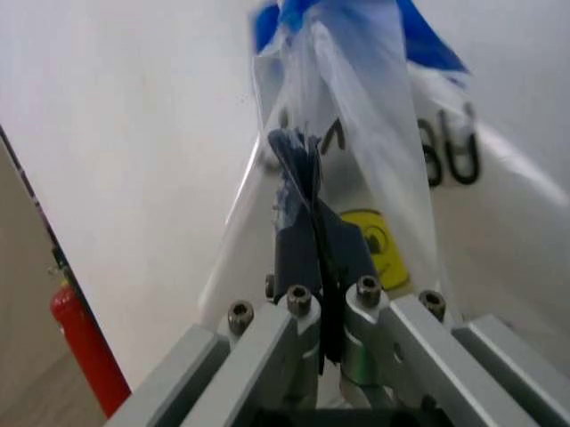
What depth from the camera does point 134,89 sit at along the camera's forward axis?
1.495ft

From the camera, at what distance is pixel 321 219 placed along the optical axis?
12.8cm

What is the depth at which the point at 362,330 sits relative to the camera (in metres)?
0.090

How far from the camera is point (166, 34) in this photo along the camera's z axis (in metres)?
0.397

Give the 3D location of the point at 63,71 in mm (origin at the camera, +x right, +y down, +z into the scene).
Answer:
(-396, -196, 516)

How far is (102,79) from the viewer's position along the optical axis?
0.481 meters

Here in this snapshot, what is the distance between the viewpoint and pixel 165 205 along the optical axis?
1.662 feet

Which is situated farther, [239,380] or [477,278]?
[477,278]

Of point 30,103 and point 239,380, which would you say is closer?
point 239,380

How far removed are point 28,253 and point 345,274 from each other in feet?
7.230

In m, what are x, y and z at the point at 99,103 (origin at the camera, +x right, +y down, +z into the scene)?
(-0.321, -0.148, 0.502)

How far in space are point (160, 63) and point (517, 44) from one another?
16.51 inches

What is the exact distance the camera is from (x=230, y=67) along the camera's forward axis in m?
0.369

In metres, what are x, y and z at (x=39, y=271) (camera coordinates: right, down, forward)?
(-1.461, 0.252, 1.718)

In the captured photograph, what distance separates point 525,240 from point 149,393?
259mm

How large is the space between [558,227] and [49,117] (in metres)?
0.783

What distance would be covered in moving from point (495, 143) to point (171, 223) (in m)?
0.470

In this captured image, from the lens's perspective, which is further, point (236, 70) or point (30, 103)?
point (30, 103)

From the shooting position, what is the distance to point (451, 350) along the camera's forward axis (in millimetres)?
67

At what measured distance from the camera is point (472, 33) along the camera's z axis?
0.829 feet

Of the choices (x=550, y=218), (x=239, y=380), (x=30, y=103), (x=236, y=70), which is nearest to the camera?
(x=239, y=380)

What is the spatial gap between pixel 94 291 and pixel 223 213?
504mm

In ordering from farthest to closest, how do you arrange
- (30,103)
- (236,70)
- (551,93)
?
(30,103) → (236,70) → (551,93)
